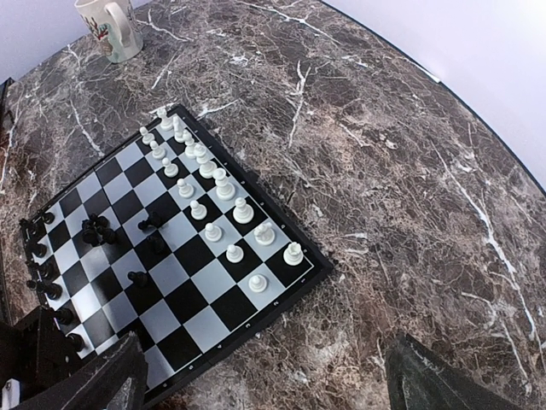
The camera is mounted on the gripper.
Query: The surface at (212, 371) or the surface at (203, 225): which one is nearer the camera?
Result: surface at (212, 371)
Query: In this picture, how far from the camera is the surface at (76, 231) in cm?
Result: 29.0
Query: For this image, determine the depth of the surface at (92, 126). I need it in cm.
Result: 38.3
Query: The surface at (57, 131) is it farther from camera than the surface at (195, 310)? (Y/N)
Result: Y
